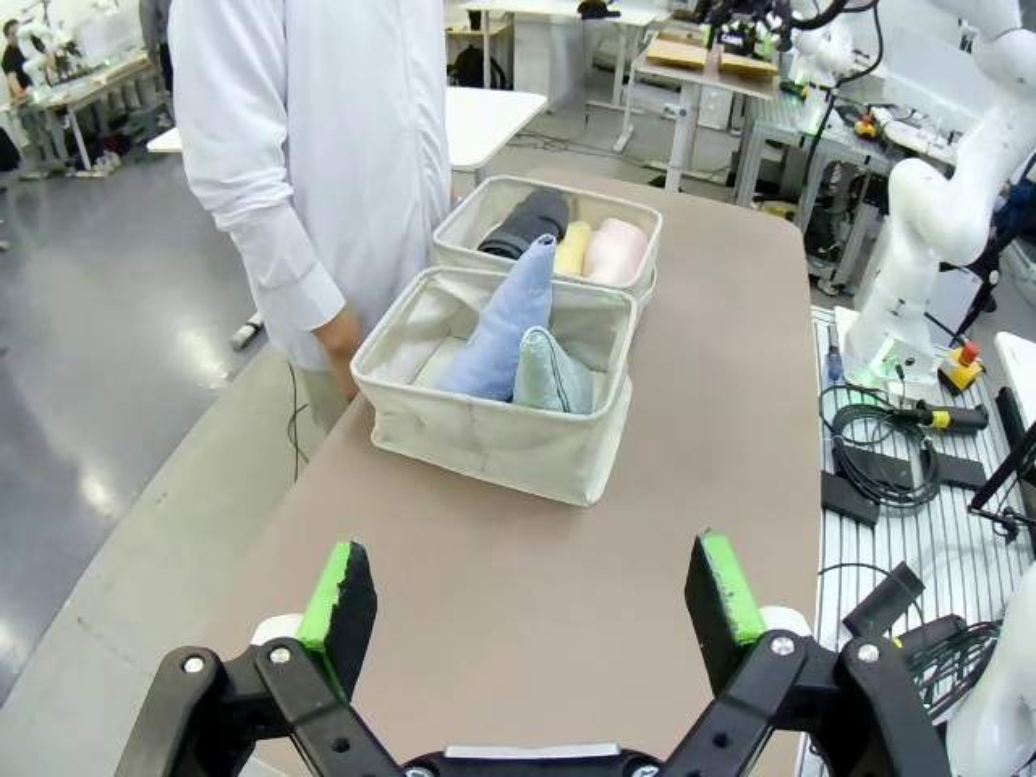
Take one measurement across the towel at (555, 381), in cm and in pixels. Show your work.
Actual span ≈ 6.2 cm
Endpoints: (552, 410), (561, 346)
Span in the image = √((561 − 552)² + (410 − 346)²) = 65 px
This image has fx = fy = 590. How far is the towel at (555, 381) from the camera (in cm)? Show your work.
Depth = focal length × actual span ÷ span in the image = 590 × 6.2 ÷ 65 = 56.3 cm
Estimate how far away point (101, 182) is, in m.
3.438
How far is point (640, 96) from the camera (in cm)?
374.3
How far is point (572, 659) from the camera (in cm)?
51.2
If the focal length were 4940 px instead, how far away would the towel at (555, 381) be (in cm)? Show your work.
Depth = focal length × actual span ÷ span in the image = 4940 × 6.2 ÷ 65 = 471.2 cm
